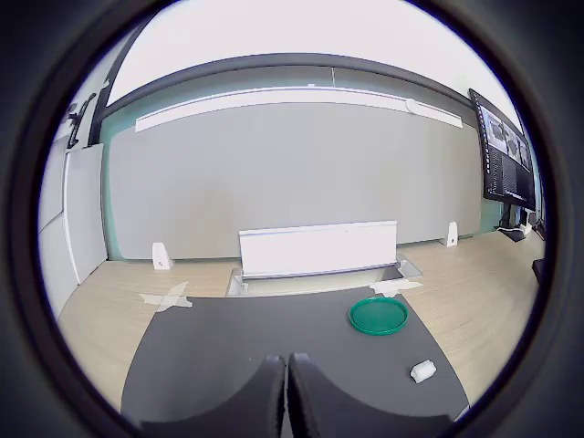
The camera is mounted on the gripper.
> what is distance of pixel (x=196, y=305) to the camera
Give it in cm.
around 36.6 centimeters
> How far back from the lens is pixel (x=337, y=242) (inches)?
around 19.4 inches
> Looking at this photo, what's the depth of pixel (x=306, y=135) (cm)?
around 44.8 centimeters
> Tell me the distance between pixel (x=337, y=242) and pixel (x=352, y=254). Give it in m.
around 0.041 meters
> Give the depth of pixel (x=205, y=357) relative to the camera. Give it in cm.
around 25.1 centimeters
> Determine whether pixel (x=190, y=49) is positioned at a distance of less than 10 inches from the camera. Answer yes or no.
no
